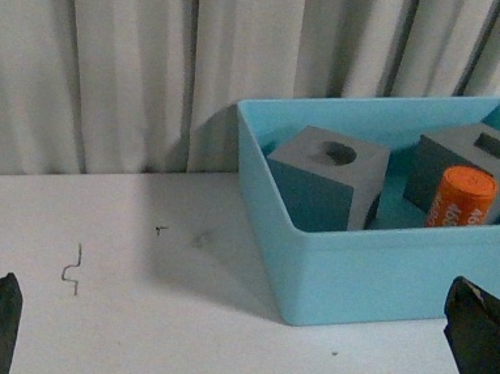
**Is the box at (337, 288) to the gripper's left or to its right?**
right

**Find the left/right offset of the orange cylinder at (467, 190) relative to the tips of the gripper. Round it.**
0.24 m to the right

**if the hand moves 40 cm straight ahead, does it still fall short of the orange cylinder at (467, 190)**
no

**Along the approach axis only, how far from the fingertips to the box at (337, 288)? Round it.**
0.23 m

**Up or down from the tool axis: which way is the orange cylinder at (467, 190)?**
down

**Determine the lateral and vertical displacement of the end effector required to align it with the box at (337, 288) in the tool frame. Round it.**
0.12 m to the right and 0.21 m down

